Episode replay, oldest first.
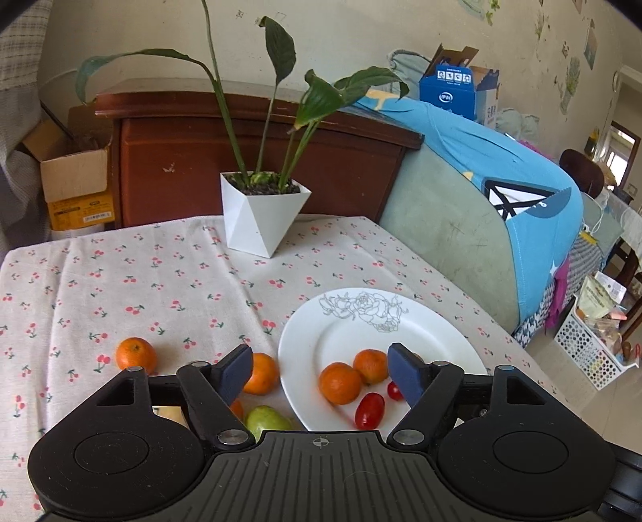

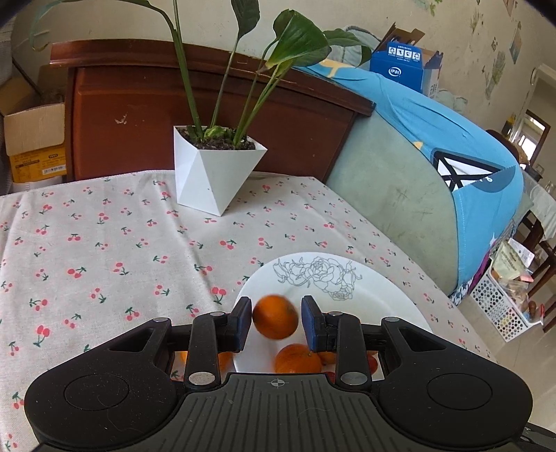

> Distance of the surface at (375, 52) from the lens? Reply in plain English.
It's roughly 45.0 centimeters from the lens.
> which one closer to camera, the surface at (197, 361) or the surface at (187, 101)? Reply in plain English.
The surface at (197, 361), by the look of it.
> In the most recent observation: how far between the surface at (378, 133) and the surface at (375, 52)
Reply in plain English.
My estimate is 24.9 centimeters.
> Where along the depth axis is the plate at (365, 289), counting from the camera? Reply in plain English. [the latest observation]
It's roughly 25.7 centimeters from the lens.
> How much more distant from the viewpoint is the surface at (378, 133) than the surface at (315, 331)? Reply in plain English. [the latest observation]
I'd say 30.4 centimeters.
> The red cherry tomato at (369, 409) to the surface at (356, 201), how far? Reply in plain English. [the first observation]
They're about 37.8 centimeters apart.
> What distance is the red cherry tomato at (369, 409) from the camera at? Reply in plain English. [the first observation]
It's roughly 19.4 centimeters from the lens.
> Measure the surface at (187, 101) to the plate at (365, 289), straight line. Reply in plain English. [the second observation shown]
Estimated: 29.1 centimeters.
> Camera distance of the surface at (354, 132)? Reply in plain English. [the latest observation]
Around 44.7 centimeters.
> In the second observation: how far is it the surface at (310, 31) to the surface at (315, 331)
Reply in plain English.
Just about 14.0 centimeters.
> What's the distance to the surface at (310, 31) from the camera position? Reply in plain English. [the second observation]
It's about 9.6 centimeters away.
